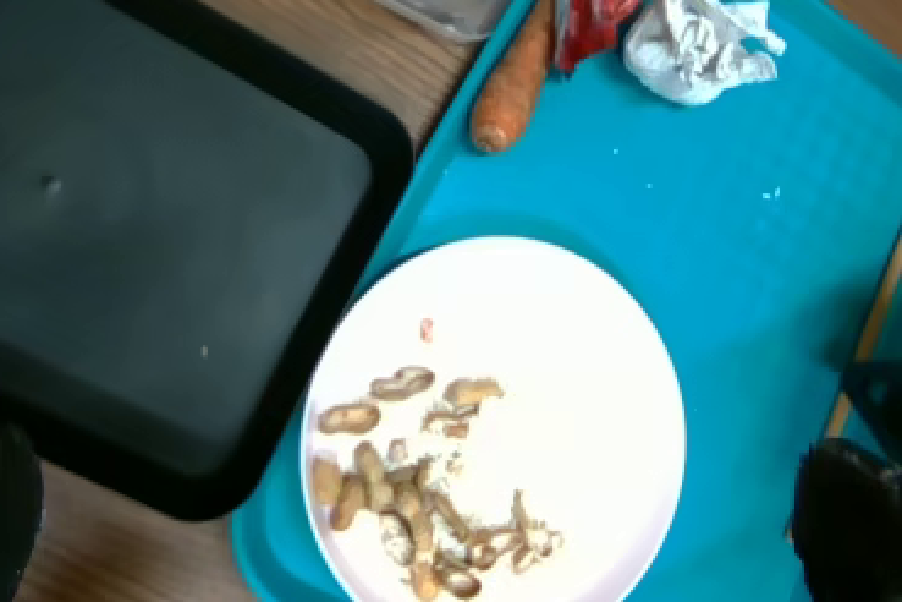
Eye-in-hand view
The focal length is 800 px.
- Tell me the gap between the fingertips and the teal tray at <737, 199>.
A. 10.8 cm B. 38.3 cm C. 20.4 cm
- B
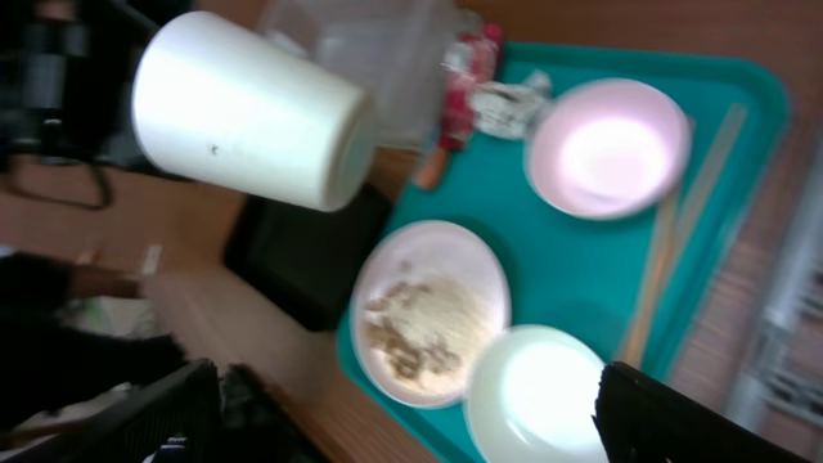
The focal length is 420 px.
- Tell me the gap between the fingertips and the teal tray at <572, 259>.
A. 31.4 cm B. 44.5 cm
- A
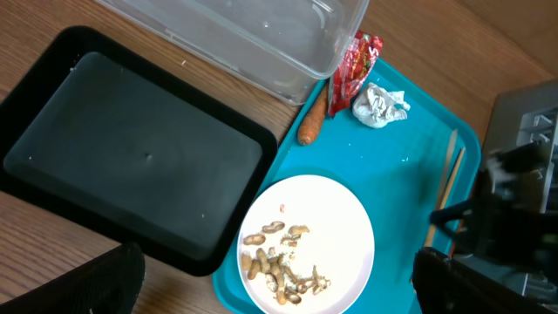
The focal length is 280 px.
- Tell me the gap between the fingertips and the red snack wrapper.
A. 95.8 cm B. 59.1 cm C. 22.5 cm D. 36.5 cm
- D
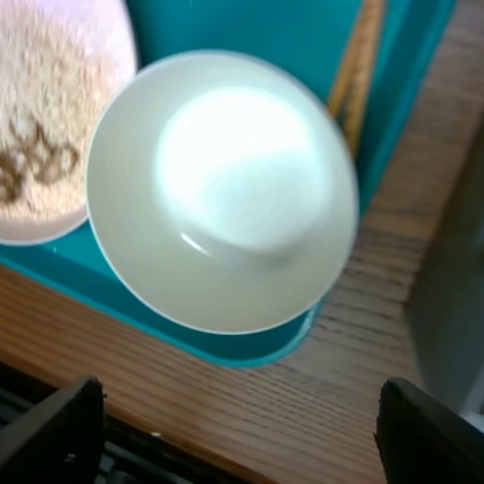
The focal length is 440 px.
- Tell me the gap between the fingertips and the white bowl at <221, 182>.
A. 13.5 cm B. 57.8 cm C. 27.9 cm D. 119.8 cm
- A
